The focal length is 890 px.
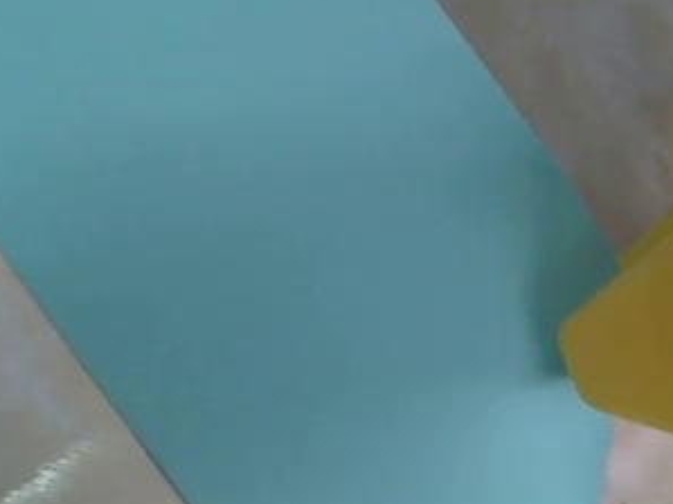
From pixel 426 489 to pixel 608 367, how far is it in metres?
0.07

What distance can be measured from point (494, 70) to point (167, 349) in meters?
0.12

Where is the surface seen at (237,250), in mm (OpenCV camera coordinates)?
(-21, 0, 187)

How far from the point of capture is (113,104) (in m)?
0.19

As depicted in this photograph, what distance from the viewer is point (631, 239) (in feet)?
0.81

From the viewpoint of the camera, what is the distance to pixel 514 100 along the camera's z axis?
0.24 meters

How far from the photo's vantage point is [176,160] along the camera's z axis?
187 millimetres

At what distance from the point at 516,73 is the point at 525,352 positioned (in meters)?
0.09

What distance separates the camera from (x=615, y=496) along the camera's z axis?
0.22 m

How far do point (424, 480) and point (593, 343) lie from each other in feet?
0.21

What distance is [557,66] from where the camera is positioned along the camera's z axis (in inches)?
9.99

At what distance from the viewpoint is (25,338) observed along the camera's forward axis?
0.555ft

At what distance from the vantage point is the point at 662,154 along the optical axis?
26.2 cm

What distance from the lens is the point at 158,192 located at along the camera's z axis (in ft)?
0.61

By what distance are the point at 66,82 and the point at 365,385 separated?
0.09m

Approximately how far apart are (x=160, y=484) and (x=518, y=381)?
0.08 m

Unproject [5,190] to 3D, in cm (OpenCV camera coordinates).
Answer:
(-6.5, -1.2, 17.6)

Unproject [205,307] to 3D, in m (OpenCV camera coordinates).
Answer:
(-0.027, 0.011, 0.183)
